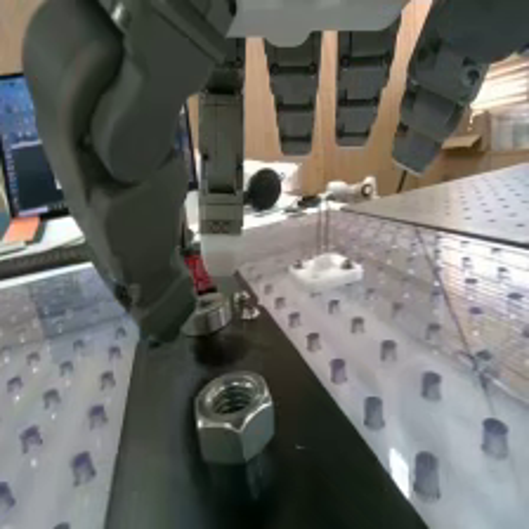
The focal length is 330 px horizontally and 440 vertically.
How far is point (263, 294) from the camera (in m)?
0.219
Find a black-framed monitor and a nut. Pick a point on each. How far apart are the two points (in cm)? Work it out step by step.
Black-framed monitor: at (31, 187), depth ≈ 93.1 cm
Nut: at (227, 416), depth ≈ 7.6 cm
Gap in the image plane ≈ 70.3 cm
Depth gap = 93.1 - 7.6 = 85.5 cm
Distance = √(gap in the image plane² + depth gap²) = √(70.3² + 85.5²) = 110.7 cm
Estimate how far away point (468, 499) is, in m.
0.079
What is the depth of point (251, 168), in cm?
113.4
